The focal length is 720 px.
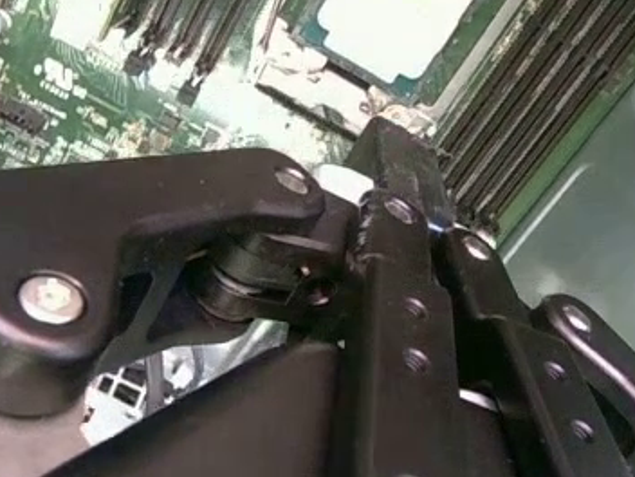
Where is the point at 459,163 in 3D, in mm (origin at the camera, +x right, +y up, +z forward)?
(55, 29, 276)

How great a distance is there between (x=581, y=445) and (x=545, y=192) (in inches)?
8.37

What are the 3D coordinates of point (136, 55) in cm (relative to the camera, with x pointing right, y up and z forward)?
(-6.3, 6.3, 24.6)

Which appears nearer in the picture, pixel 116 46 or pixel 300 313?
pixel 300 313

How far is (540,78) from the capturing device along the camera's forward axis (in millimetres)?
257

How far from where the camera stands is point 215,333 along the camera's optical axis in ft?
0.360

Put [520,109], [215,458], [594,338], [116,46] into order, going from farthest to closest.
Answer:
1. [520,109]
2. [116,46]
3. [594,338]
4. [215,458]

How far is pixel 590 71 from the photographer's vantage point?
10.04 inches

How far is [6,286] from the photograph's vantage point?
6.8cm

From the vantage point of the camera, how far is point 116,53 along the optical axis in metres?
0.259

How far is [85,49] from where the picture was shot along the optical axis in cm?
26.4

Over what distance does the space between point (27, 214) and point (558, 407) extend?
2.59 inches

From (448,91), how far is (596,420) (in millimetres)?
191

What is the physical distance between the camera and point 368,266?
0.332 feet

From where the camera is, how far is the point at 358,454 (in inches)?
2.62

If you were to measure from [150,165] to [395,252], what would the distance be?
0.040 metres

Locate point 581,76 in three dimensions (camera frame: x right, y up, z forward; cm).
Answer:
(9.7, 5.9, 25.6)

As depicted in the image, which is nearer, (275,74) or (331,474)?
(331,474)

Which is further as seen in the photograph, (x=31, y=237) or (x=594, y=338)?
(x=594, y=338)

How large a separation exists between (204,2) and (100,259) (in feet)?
0.636

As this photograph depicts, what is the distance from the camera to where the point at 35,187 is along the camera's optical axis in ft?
0.273

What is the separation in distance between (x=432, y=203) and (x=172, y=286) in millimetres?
58

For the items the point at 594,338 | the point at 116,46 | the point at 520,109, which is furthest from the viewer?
the point at 520,109
